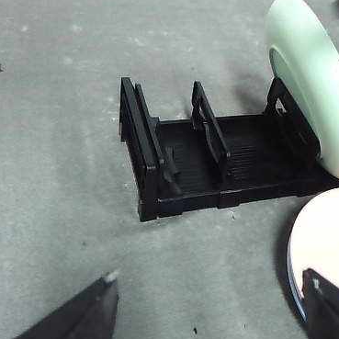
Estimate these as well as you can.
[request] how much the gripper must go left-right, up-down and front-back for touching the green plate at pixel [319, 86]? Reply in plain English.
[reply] 0.086 meters right, 0.026 meters up and 0.242 meters forward in the gripper frame.
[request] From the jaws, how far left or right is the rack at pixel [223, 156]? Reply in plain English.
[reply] Approximately 0.010 meters right.
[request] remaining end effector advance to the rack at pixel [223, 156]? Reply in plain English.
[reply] About 0.265 meters, forward only.
